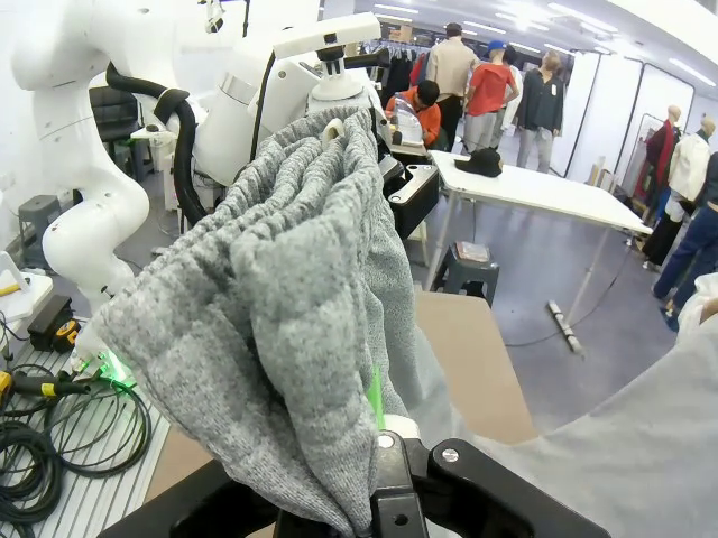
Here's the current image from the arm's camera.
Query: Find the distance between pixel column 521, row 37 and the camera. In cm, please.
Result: Maybe 527.2 centimeters.
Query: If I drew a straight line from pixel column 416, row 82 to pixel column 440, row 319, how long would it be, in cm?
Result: Around 338.9 centimeters.
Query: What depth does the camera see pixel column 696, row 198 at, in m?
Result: Roughly 2.682 meters from the viewpoint.
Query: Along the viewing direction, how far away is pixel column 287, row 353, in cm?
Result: 6.7 centimeters from the camera.
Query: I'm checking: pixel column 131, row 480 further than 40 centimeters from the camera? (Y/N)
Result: Y
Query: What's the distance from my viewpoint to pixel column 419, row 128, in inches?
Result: It's roughly 87.4 inches from the lens.
